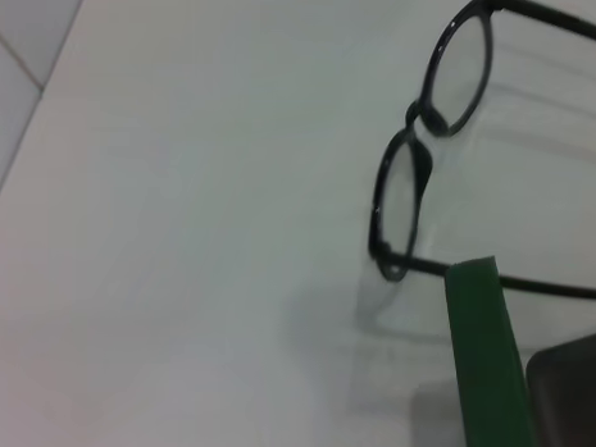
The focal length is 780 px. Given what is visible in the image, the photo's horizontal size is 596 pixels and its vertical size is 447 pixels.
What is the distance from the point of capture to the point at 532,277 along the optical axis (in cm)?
31.1

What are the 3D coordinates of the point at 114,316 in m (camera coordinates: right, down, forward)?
(-0.084, 0.043, 0.365)

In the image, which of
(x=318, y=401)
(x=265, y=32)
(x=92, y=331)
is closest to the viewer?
(x=318, y=401)

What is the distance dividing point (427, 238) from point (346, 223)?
39 mm

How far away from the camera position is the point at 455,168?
1.164ft

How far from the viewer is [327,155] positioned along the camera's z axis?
0.383 meters

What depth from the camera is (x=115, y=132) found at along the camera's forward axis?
0.440 m

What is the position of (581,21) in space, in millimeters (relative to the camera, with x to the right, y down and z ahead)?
(140, -100, 383)

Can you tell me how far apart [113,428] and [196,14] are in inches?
10.33

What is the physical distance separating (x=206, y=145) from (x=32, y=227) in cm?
10.0

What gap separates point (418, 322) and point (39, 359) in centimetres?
17.5

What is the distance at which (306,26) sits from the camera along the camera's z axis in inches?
17.53

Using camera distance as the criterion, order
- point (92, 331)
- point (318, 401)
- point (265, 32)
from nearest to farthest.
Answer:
point (318, 401), point (92, 331), point (265, 32)

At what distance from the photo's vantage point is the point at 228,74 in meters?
0.440

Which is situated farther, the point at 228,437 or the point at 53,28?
the point at 53,28

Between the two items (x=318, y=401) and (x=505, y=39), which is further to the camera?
(x=505, y=39)

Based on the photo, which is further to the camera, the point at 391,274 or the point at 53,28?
the point at 53,28

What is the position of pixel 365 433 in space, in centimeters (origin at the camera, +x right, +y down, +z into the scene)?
(2.6, 7.9, 29.5)

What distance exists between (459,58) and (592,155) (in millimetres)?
92

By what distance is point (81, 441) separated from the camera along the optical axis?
332mm

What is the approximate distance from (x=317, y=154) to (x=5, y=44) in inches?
7.79

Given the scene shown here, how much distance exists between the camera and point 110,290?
0.375 meters

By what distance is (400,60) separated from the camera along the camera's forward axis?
1.333ft
